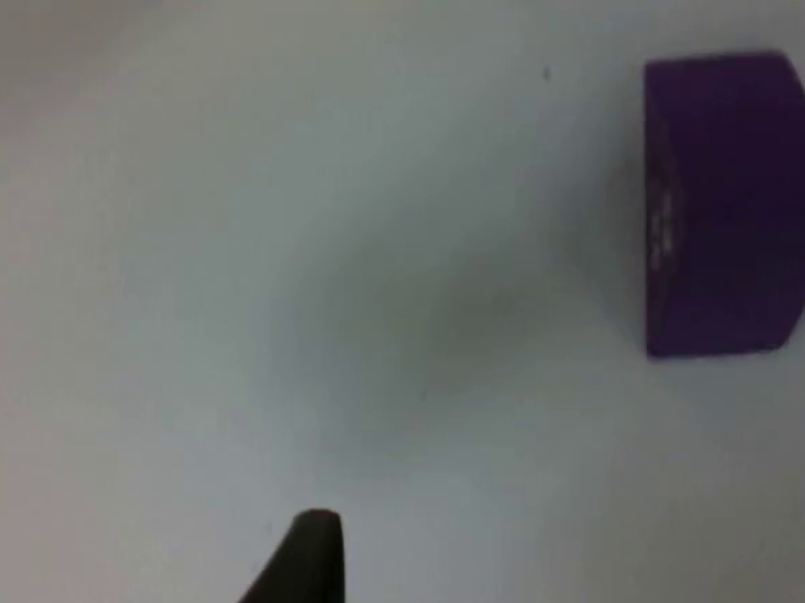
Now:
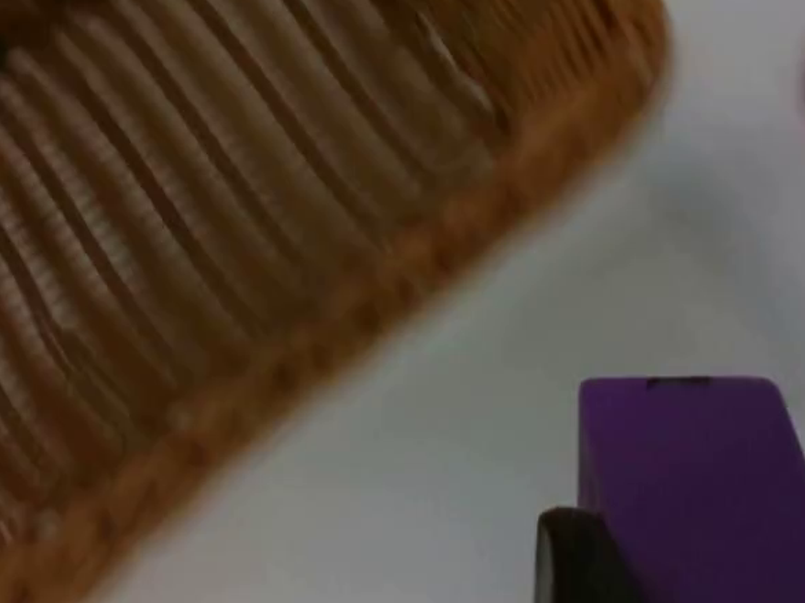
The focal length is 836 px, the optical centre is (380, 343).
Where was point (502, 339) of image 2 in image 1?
out of view
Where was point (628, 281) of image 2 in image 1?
out of view
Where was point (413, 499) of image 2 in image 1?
out of view
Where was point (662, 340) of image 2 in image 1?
out of view
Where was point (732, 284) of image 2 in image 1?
out of view
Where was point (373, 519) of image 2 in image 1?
out of view
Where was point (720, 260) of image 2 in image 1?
out of view
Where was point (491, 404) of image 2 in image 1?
out of view
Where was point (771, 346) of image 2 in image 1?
out of view
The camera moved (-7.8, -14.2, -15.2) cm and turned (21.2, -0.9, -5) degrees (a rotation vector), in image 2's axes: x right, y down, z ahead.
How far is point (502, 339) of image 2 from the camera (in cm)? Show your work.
In image 1: out of view, so can't triangulate
Depth: about 37.9 cm
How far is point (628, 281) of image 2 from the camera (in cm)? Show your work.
In image 1: out of view, so can't triangulate
Depth: about 38.5 cm
